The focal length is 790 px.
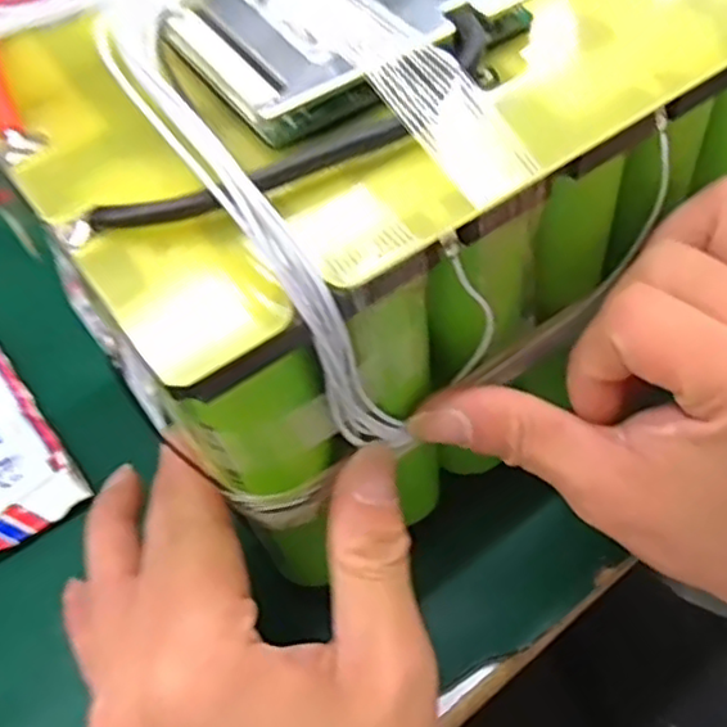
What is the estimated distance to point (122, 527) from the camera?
0.26 meters

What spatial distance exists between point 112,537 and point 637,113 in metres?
0.20

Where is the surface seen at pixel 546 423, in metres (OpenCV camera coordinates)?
(0.051, 0.017, 0.212)

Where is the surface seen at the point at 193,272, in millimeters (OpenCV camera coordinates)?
(-35, -18, 177)

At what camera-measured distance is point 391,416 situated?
8.53 inches

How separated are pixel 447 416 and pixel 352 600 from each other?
0.06 meters

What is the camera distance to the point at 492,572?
38.7cm

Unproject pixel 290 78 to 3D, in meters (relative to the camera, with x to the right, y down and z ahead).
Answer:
(-0.015, -0.065, 0.193)

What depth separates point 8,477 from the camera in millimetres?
316

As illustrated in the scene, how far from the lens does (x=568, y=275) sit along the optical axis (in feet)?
0.76

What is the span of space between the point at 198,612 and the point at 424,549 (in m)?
0.20

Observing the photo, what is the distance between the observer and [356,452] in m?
0.22

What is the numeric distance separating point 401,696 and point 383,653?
1.2cm

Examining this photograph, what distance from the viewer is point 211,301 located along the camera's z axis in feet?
0.56

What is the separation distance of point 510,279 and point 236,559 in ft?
0.34

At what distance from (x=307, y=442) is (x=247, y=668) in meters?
0.06

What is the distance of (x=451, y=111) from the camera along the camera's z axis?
0.611ft

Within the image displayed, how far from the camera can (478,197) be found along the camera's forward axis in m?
0.18
